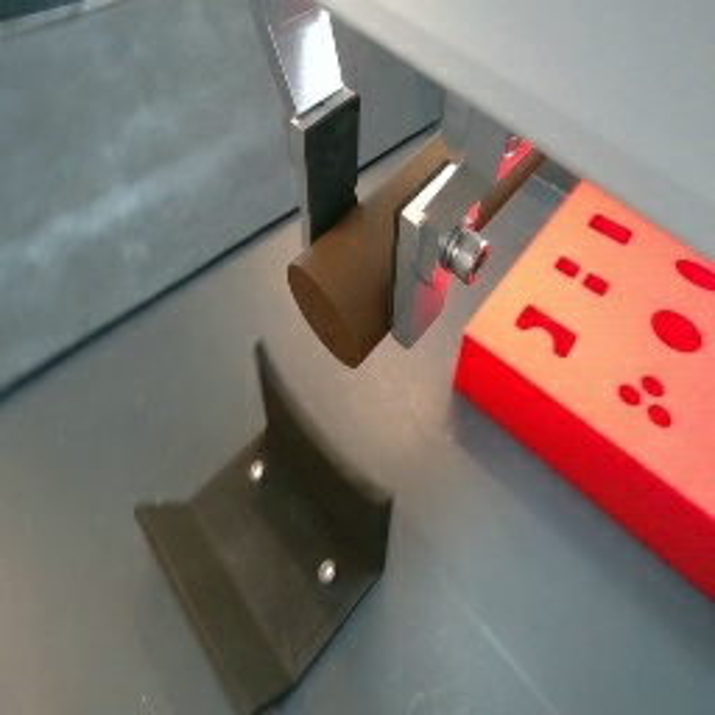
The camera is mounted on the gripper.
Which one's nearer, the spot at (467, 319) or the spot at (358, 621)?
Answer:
the spot at (358, 621)
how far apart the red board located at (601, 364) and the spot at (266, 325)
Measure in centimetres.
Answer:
27.6 cm
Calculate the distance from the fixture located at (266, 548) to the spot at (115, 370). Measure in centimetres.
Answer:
19.1 cm
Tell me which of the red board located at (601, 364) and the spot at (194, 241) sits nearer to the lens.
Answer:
the red board located at (601, 364)
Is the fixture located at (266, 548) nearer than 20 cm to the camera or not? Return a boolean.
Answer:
false
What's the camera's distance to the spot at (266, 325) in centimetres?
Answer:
40.3 cm
